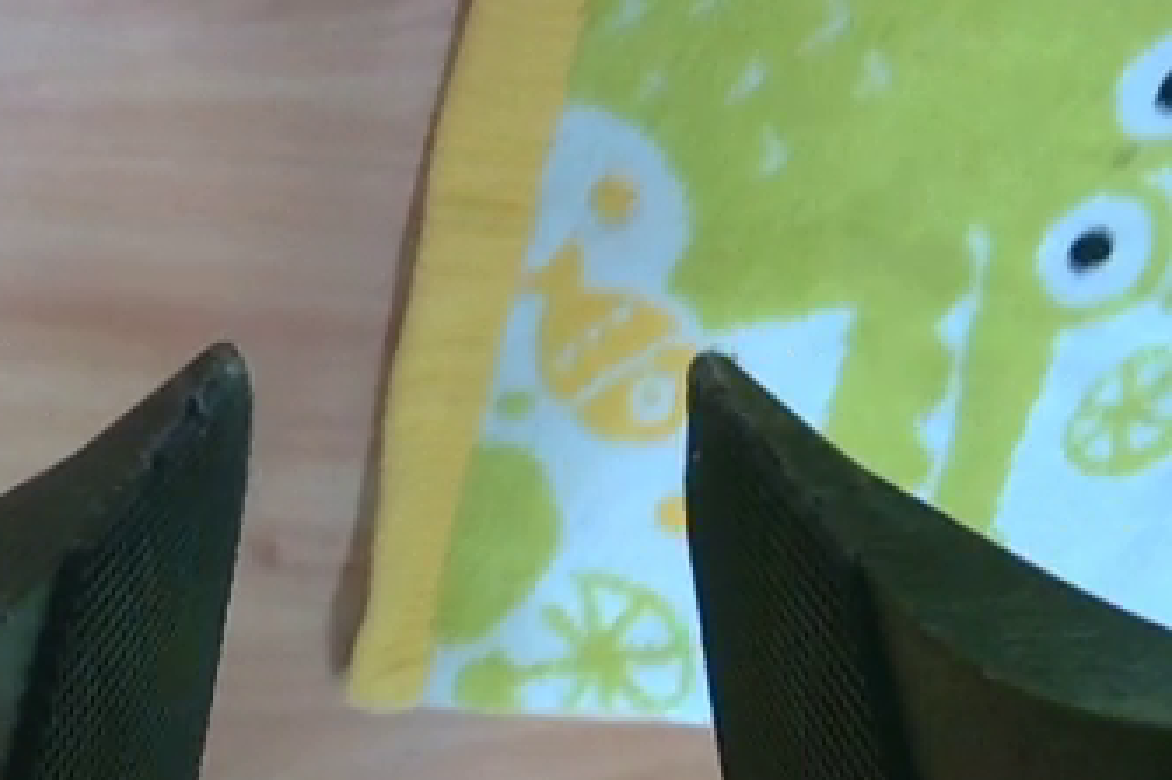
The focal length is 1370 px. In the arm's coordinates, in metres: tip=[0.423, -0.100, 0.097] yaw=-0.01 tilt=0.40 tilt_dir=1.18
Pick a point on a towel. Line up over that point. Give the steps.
Towel: pixel (1023, 15)
Going straight down, the gripper lands at: (384, 68)
Error right in the image ~ 0.113 m
Error up in the image ~ 0.004 m
Image right, in the arm's axes = (cos(yaw), sin(yaw)) = (cos(-0.01), sin(-0.01)) = (1.000, -0.010)
Image up, in the arm's axes = (-sin(yaw), cos(yaw)) = (0.010, 1.000)
Move = error right * image right + error up * image up = 0.113 * (1.000, -0.010) + 0.004 * (0.010, 1.000) = (0.113, 0.003) m
New position = tip + move = (0.423, -0.100) + (0.113, 0.003) = (0.536, -0.097) m
Length of the move = sqrt(0.113**2 + 0.003**2) = 0.113 m
Lined up to begin with (within 0.02 m)? 0.113 >= 0.02, so no
